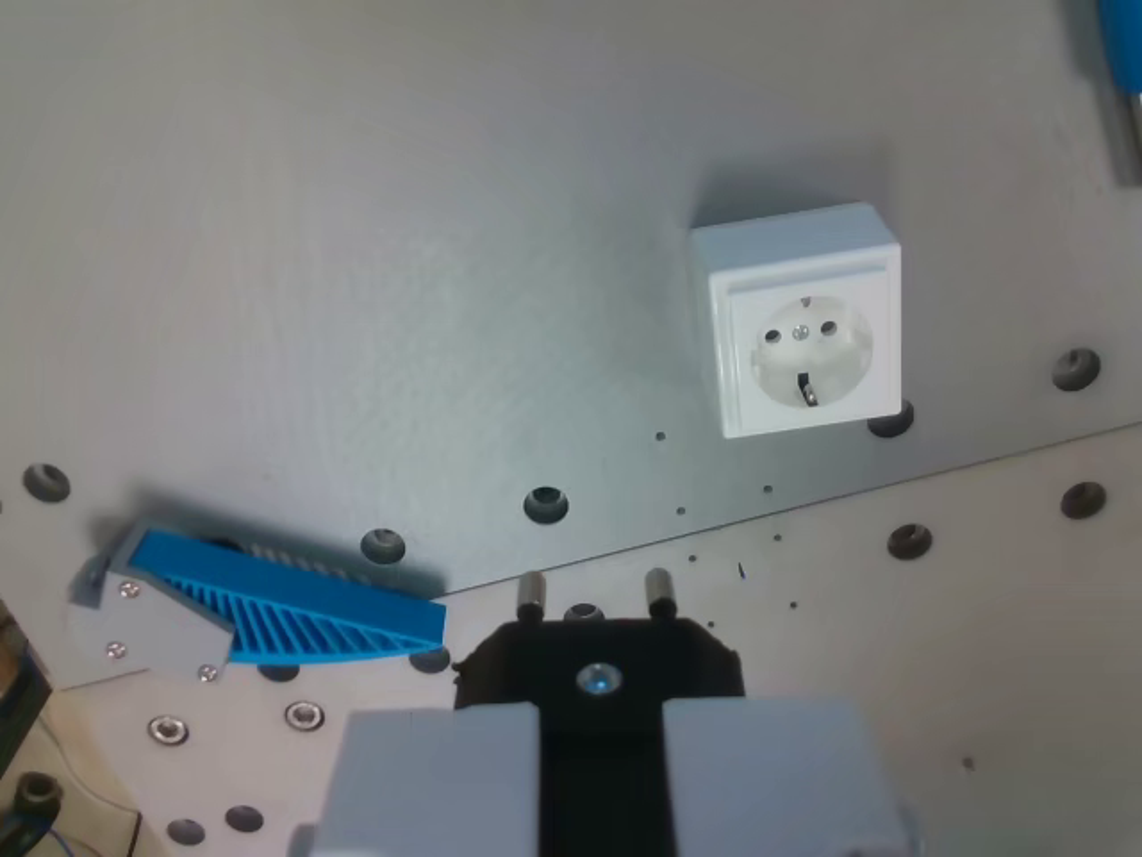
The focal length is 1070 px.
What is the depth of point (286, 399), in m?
0.41
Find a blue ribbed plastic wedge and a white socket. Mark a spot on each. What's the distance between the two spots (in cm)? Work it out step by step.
Blue ribbed plastic wedge: pixel (291, 615), depth ≈ 41.5 cm
White socket: pixel (798, 290), depth ≈ 34.7 cm
Offset in the image plane ≈ 21.6 cm
Depth offset = 41.5 − 34.7 = 6.8 cm
Total distance = √(offset in the image plane² + depth offset²) = √(21.6² + 6.8²) = 22.6 cm
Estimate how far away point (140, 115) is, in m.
0.36
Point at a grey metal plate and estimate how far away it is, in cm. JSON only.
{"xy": [343, 259], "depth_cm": 38.6}
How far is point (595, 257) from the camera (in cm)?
38.8
